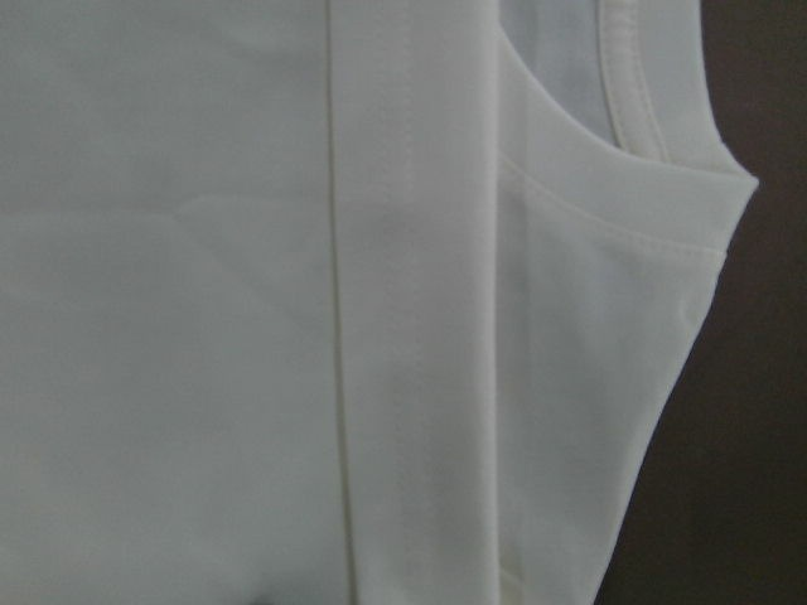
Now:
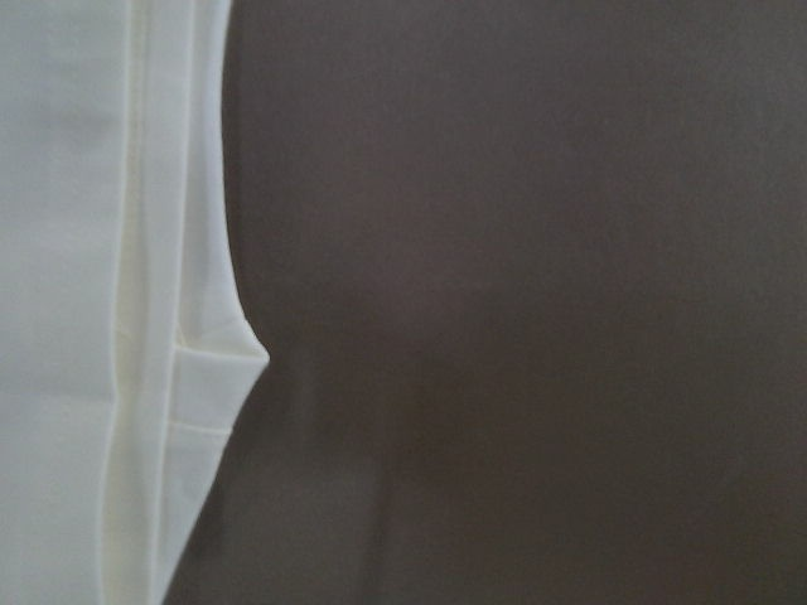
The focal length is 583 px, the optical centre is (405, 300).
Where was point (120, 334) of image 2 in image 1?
[621, 154]
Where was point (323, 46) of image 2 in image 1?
out of view
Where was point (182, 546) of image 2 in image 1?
[681, 374]
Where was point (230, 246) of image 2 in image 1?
[708, 66]
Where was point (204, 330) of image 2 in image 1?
[695, 150]
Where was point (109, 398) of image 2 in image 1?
[614, 219]
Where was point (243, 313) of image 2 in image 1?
[725, 135]
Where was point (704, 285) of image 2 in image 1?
out of view
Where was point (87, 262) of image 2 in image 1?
[589, 83]
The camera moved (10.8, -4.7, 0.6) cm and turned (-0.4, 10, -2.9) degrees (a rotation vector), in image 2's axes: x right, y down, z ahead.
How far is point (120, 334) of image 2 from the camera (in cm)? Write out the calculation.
Match in image 1: (621, 154)
Lens distortion: small
With the camera's turn undone = (621, 154) rotated by (0.4, -10, 2.9) degrees = (518, 165)
Disparity in x = 518 − 120 = 398 px
Pixels from centre = 518 − 405 = 113 px
Depth = (focal length × move right − pixels from centre × move ahead) ÷ disparity = (583 × 10.8 − 113 × 0.6) ÷ 398 = (6296.4 − 67.8) ÷ 398 = 6228.6 ÷ 398 = 15.6 cm
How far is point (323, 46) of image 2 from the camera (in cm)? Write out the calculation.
Match in image 1: out of view, so can't triangulate
Depth ≈ 17.2 cm
